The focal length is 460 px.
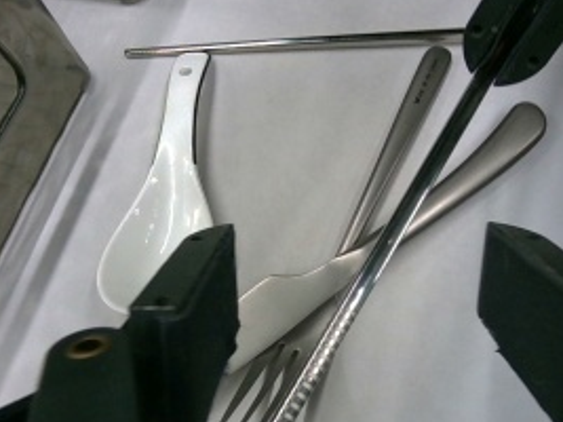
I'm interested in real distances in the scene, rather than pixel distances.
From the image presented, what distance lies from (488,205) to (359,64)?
91 mm

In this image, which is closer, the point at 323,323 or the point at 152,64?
the point at 323,323

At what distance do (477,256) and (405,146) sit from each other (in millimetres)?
56

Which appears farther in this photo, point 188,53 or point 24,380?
point 188,53

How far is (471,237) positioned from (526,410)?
6.6 cm

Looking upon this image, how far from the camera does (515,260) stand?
0.081 meters

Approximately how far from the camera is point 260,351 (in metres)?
0.161

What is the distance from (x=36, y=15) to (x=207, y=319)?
0.556ft

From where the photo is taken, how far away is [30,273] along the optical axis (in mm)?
195

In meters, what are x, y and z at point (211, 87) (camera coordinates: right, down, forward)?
(-0.033, -0.059, 0.224)

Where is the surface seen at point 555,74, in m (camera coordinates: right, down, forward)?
(0.128, -0.064, 0.204)

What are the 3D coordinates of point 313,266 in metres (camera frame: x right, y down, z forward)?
(0.013, 0.022, 0.181)

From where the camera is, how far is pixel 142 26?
24.6cm

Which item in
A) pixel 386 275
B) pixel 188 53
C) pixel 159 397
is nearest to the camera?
pixel 159 397

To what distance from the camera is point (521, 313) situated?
8.0 cm

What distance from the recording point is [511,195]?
18.2cm

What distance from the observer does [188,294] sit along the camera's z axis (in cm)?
7.5

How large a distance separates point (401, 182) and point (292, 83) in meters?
0.073

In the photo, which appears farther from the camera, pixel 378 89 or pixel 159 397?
pixel 378 89

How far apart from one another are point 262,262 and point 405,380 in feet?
0.231

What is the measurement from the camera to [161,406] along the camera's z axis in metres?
0.070

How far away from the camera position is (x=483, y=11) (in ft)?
0.372

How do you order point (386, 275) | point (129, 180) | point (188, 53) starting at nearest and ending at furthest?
point (386, 275), point (129, 180), point (188, 53)
